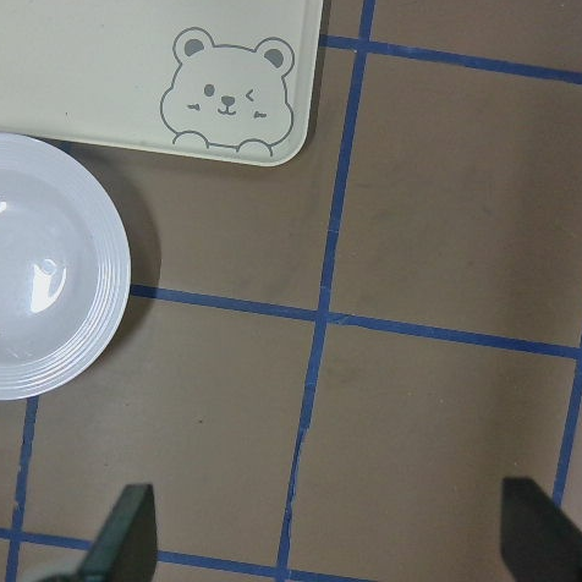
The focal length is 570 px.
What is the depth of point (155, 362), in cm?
51.1
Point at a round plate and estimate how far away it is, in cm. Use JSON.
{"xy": [9, 258], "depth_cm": 49.9}
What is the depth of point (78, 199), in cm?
47.5
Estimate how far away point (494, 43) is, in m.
0.490
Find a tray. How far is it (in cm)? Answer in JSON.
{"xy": [191, 75], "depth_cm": 49.1}
